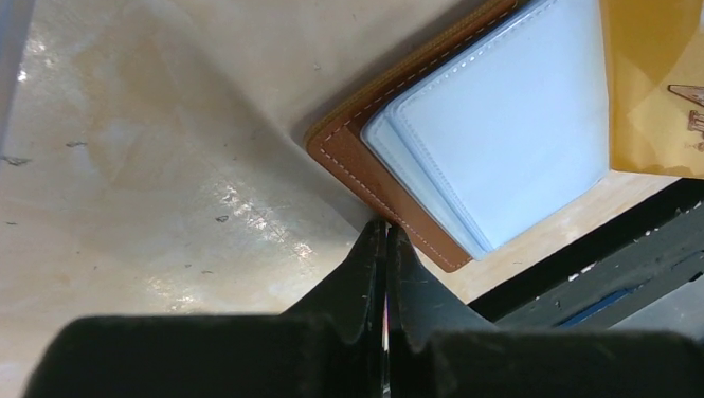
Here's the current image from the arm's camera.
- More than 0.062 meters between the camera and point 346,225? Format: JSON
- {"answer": true}
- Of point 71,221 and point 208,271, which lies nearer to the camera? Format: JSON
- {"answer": "point 71,221"}
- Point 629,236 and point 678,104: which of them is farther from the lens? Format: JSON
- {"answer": "point 629,236"}
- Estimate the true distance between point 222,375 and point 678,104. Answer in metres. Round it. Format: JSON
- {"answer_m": 0.13}
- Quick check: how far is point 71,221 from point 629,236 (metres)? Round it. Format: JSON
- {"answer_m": 0.25}
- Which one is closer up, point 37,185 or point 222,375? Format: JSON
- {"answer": "point 222,375"}
